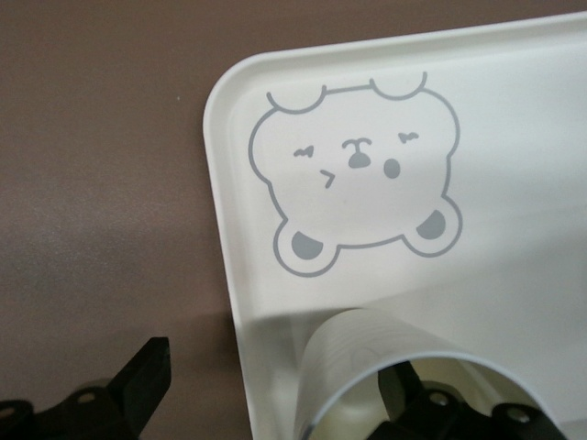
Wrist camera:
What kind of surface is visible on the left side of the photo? It is a plain, smooth brown surface.
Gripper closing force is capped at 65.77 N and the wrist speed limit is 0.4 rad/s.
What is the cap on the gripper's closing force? The gripper's closing force is capped at 65.77 N.
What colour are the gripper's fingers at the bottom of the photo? Black
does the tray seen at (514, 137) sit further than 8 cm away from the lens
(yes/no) yes
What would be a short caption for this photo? Gripper holding a cup over a bear-print tray
